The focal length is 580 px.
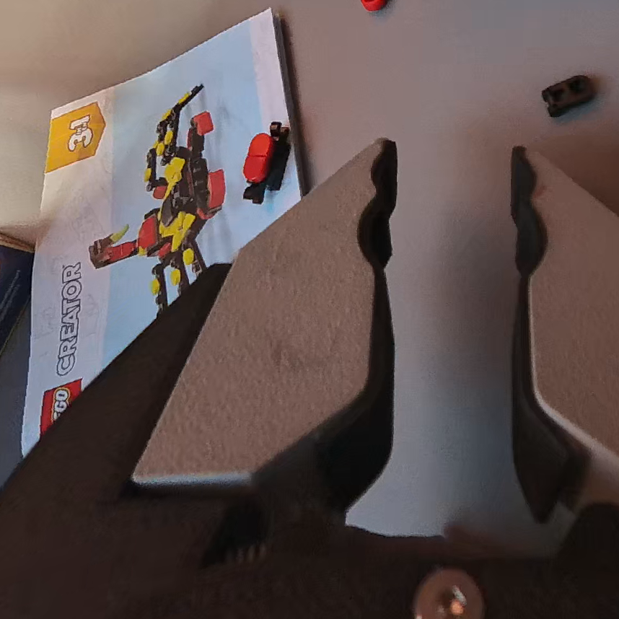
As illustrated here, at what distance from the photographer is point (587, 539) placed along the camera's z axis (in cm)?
5.8

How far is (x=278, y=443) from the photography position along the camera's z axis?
7.4 cm

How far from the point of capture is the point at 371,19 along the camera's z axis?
7.51 inches

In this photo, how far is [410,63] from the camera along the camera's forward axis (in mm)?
179

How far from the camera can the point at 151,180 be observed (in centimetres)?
22.2

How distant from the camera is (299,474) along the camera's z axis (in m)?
0.072

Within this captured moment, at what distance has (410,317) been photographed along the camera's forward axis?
165 mm

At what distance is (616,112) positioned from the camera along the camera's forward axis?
14.2 centimetres

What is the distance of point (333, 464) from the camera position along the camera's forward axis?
0.075 meters
